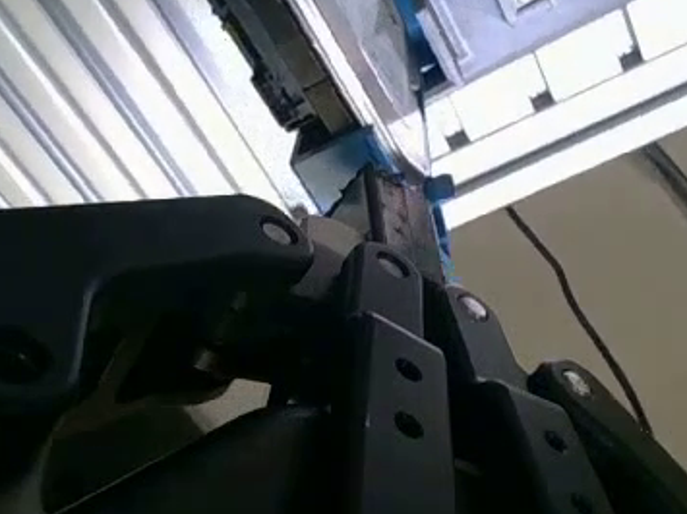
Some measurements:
Please compute the straight-line distance between pixel (x=657, y=352) and pixel (x=306, y=341).
a: 4615 mm b: 794 mm c: 2567 mm d: 1428 mm
Answer: d: 1428 mm
What is the depth value of pixel (x=353, y=230)?
a: 140 mm b: 206 mm
Answer: a: 140 mm
i need the depth for pixel (x=660, y=269)
a: 1306 mm b: 1844 mm
Answer: a: 1306 mm
Which has the lower depth value, pixel (x=275, y=470) or pixel (x=306, y=341)?
a: pixel (x=275, y=470) b: pixel (x=306, y=341)
Answer: a: pixel (x=275, y=470)
Give me the direct distance from pixel (x=660, y=269) to pixel (x=41, y=132).
a: 693 mm b: 2029 mm c: 1186 mm d: 3473 mm
Answer: c: 1186 mm
Which one is more in the foreground, pixel (x=657, y=352) or pixel (x=573, y=451)?
a: pixel (x=573, y=451) b: pixel (x=657, y=352)
Answer: a: pixel (x=573, y=451)
i need the depth for pixel (x=41, y=132)
a: 336 mm b: 739 mm
Answer: a: 336 mm
